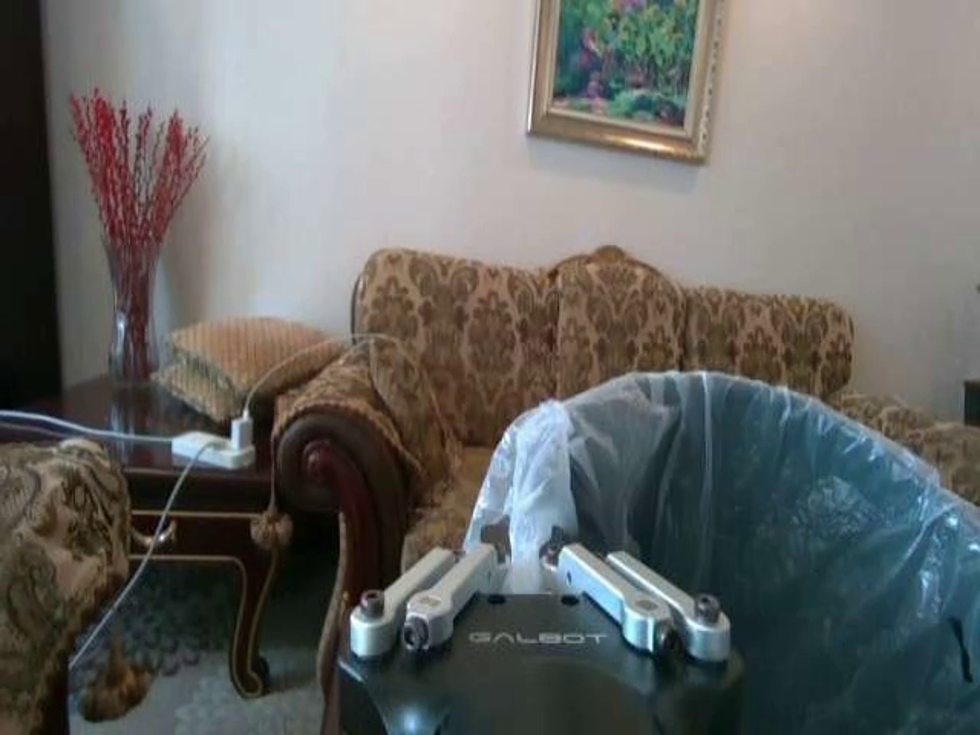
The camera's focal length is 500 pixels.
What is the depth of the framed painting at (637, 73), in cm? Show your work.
Physical size ~ 77.5 cm
Edge pixels: (533, 64), (712, 81)
Size in the image = sqrt((712 - 533)**2 + (81 - 64)**2) = 180 px
Distance from the camera = focal length * physical size / size in the image = 500 * 77.5 / 180 = 215.3 cm
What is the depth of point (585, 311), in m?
1.865
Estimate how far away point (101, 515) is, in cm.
74.8
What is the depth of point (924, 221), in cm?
233.3
